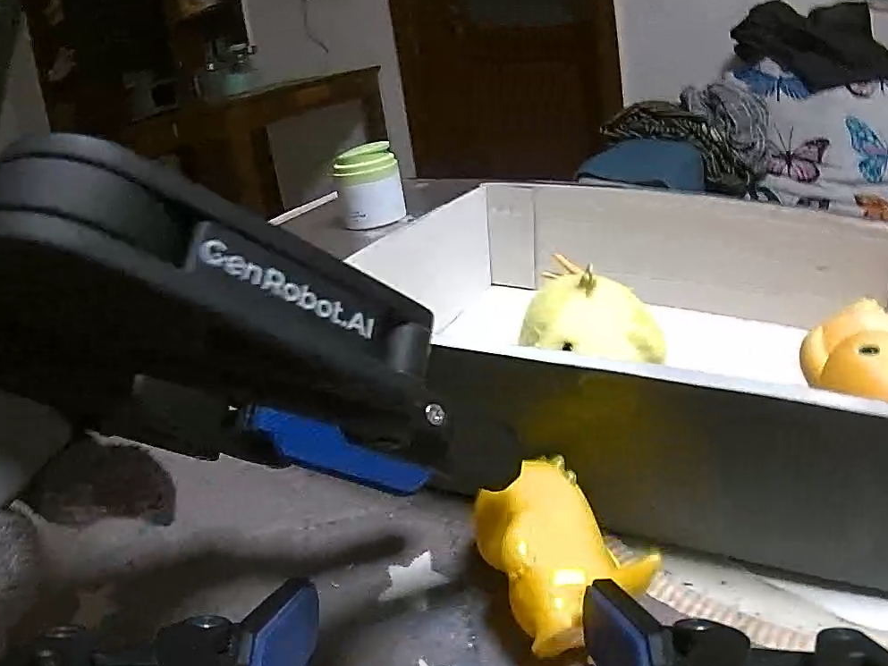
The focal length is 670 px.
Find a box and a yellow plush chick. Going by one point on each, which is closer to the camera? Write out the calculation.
Box: pixel (715, 451), depth ≈ 18.6 cm
Yellow plush chick: pixel (586, 313), depth ≈ 25.8 cm
Compare the depths: 18.6 < 25.8
Closer to the camera: box
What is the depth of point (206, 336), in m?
0.101
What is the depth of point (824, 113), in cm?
125.3
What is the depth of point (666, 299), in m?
0.360
